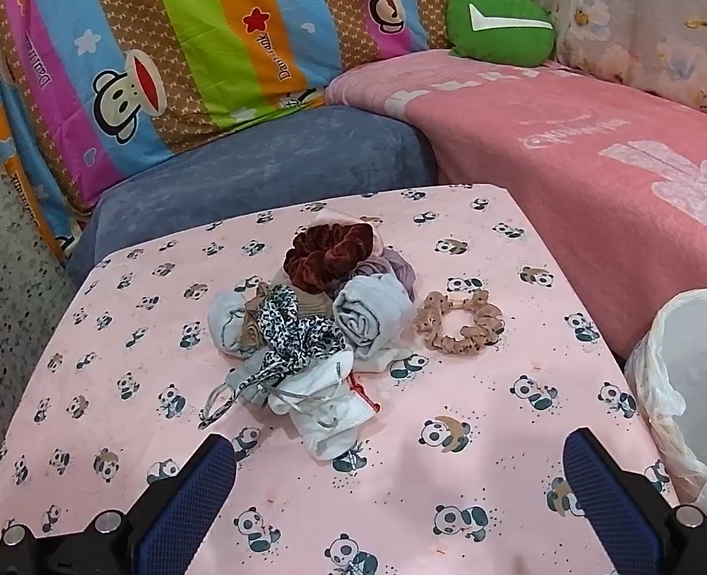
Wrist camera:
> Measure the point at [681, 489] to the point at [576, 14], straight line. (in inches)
About 48.5in apart.
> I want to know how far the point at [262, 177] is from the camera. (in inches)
Estimated at 28.5in.
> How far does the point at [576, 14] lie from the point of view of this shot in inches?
33.1in or so.
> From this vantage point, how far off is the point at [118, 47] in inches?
Looks like 27.0in.
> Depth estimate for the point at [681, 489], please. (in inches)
Looks like 7.1in.
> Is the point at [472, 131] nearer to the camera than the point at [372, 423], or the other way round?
The point at [372, 423], by the look of it.
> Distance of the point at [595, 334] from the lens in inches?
12.0in from the camera.
